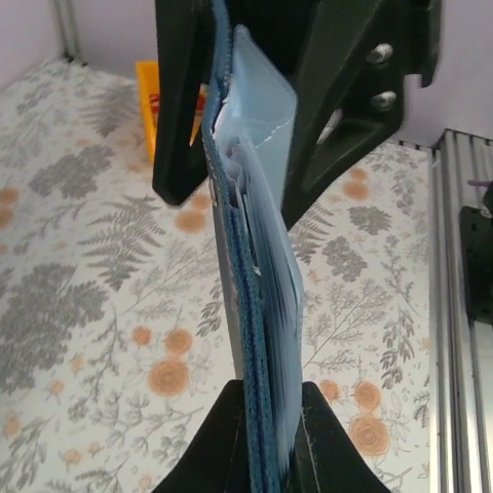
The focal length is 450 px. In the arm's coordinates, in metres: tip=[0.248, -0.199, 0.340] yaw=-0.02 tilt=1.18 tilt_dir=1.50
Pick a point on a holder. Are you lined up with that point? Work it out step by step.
Holder: at (259, 256)
Going straight down, the gripper lands at: (273, 406)
Offset right in the picture ≈ -0.006 m
Offset up in the picture ≈ 0.012 m
Picture right, in the arm's axes = (cos(yaw), sin(yaw)) = (cos(-0.02), sin(-0.02)) = (1.000, -0.020)
Picture up, in the arm's axes = (-sin(yaw), cos(yaw)) = (0.020, 1.000)
Move = offset right × picture right + offset up × picture up = -0.006 × (1.000, -0.020) + 0.012 × (0.020, 1.000) = (-0.006, 0.012) m
Goal = tip + move = (0.248, -0.199) + (-0.006, 0.012) = (0.242, -0.187) m
Distance to move = √((-0.006)² + 0.012²) = 0.013 m
Lined up (within 0.02 m)? 0.013 < 0.02, so yes
